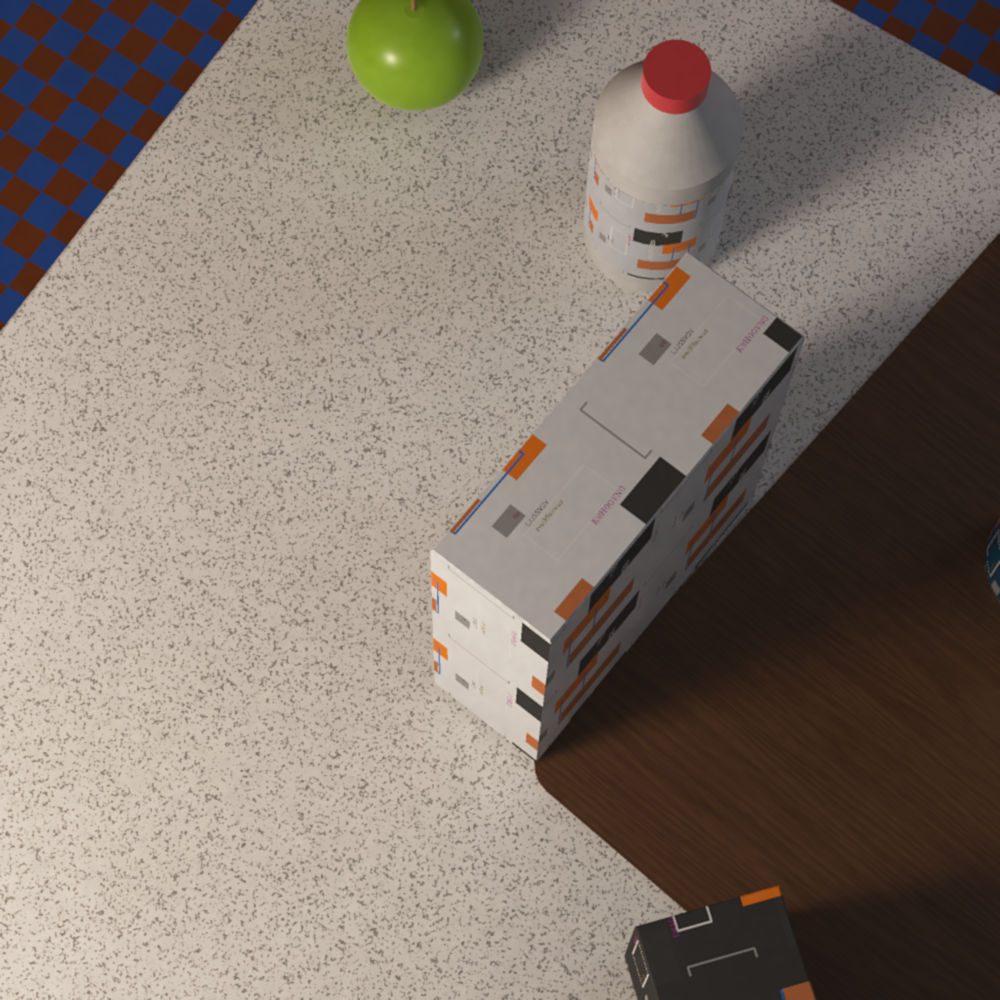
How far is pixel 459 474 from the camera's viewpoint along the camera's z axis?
123.7 centimetres

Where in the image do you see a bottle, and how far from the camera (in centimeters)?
[660, 165], 115.7 centimeters

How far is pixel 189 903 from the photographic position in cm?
116.6

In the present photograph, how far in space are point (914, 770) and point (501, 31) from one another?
0.430 meters

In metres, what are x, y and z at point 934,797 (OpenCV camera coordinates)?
(0.200, 0.137, 1.186)

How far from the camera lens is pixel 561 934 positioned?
1.164m

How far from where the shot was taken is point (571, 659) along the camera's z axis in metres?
1.077

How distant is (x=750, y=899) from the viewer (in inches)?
42.99

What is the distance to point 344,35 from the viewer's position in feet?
4.314

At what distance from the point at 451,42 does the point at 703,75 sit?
6.72 inches

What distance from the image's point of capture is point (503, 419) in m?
1.246

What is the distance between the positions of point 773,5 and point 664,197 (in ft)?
0.668

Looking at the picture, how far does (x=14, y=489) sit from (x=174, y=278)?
132mm

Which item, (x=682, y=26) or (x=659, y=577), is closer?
(x=659, y=577)

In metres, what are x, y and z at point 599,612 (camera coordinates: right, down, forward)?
(0.041, 0.046, 1.059)

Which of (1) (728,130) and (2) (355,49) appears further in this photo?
(2) (355,49)

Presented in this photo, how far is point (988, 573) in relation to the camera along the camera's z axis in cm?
121.3

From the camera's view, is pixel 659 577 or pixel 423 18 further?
pixel 423 18
